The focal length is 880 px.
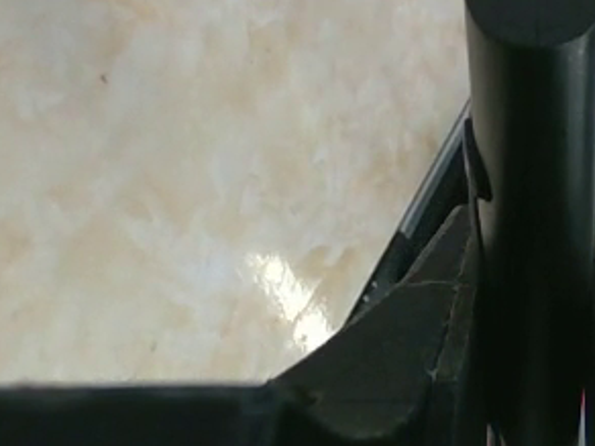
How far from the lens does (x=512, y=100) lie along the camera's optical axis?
81 mm

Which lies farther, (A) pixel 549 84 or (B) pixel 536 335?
(B) pixel 536 335

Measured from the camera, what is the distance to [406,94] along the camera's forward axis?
1.698 ft

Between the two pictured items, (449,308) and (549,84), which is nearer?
(549,84)

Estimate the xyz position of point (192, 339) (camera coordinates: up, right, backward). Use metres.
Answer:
(-0.046, -0.039, -0.390)

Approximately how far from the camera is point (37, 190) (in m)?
0.33

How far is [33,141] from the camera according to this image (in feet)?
1.08

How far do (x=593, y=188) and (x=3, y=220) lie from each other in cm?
26.1

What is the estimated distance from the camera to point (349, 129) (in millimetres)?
473

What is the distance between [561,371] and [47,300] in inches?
9.84

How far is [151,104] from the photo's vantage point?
1.205 feet

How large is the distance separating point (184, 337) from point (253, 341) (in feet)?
0.14

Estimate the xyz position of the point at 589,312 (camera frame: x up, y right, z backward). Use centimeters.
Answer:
(-1.2, 3.7, -10.9)

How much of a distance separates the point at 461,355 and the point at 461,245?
3.4cm

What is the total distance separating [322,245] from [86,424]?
0.42 metres

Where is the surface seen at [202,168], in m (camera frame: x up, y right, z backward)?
(0.024, -0.037, -0.392)

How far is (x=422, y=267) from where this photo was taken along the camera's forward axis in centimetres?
11.9

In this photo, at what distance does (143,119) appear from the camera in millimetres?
365

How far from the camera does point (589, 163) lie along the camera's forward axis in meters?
0.09

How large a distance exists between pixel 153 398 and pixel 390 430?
3.1cm
